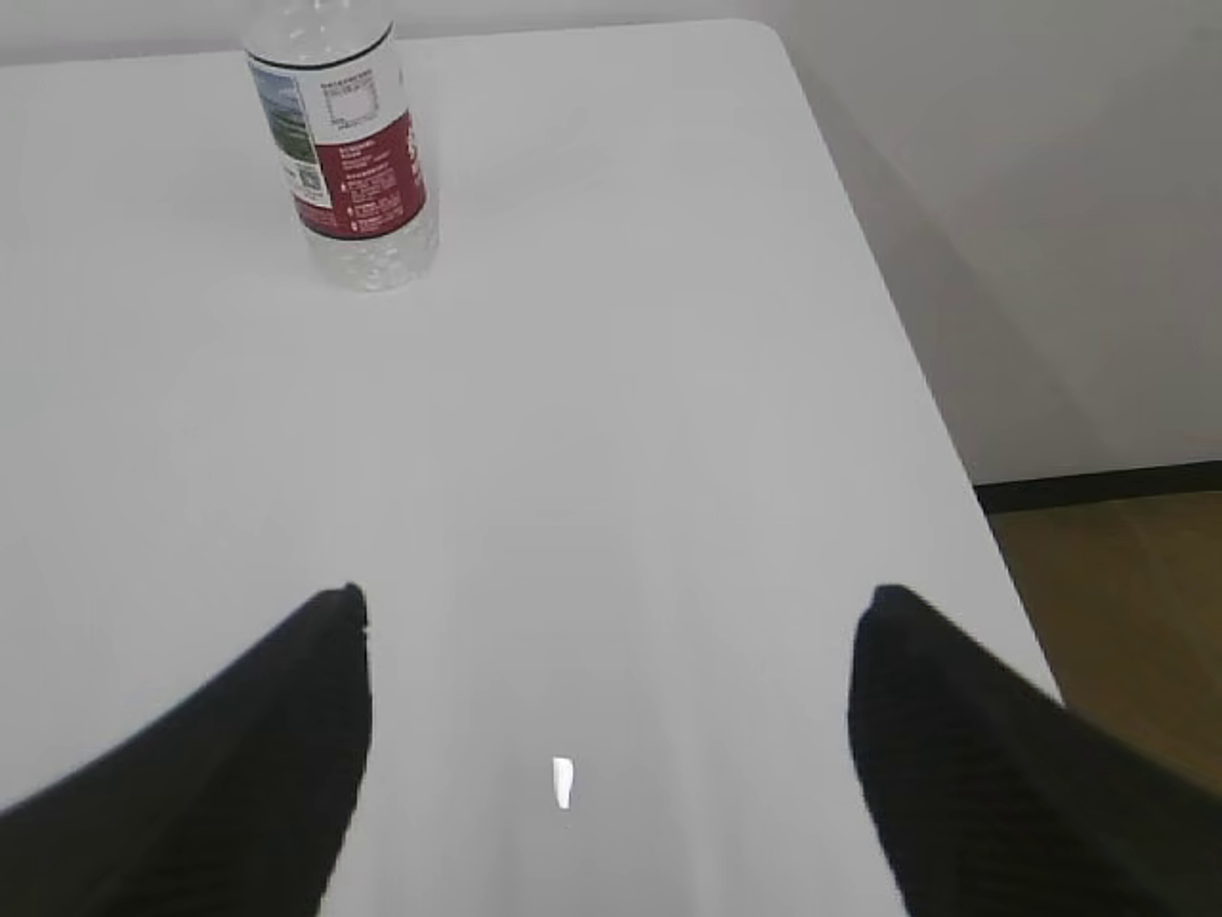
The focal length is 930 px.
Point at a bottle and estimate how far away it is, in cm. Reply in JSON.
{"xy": [319, 56], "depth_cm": 37.0}
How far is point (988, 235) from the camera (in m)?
0.834
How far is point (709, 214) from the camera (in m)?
0.511
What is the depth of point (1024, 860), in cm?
7.6
